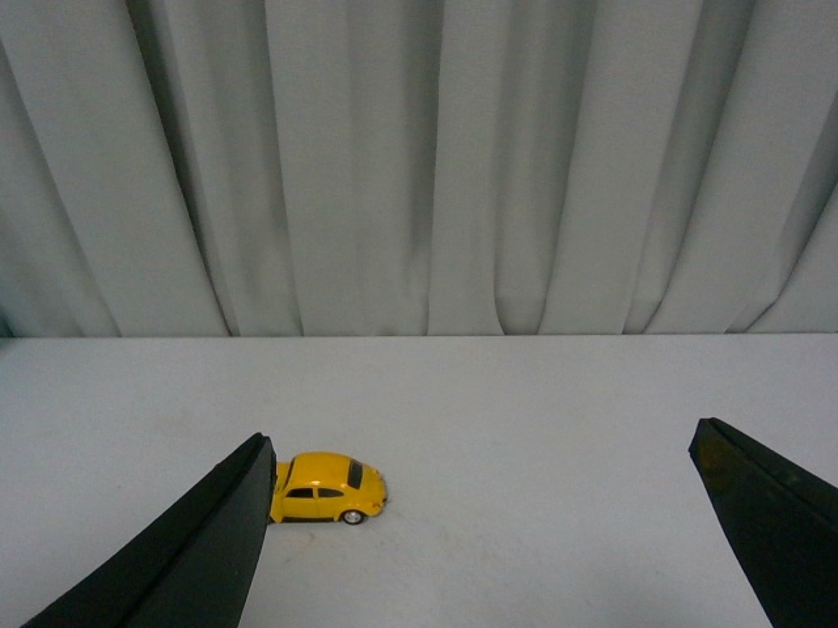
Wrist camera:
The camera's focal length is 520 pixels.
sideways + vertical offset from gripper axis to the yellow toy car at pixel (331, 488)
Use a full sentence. To line the gripper up with the yellow toy car at pixel (331, 488), it should move 2.8 inches left and 8.9 inches down.
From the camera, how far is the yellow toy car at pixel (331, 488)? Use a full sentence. The scene depth at the yellow toy car at pixel (331, 488) is 14.8 inches.
